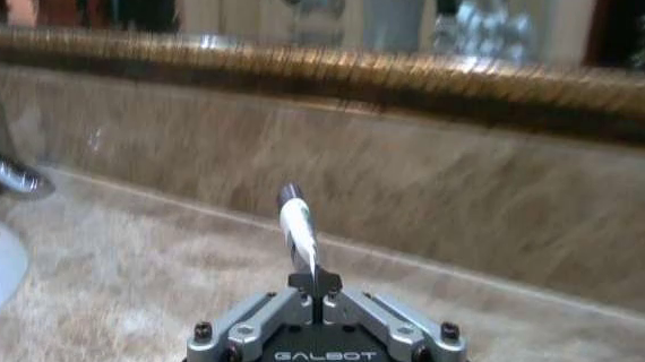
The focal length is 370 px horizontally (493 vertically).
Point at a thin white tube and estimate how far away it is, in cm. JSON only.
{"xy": [297, 230], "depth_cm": 24.7}
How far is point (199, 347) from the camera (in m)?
0.127
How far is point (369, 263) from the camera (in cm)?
43.0
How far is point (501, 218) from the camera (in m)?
0.387
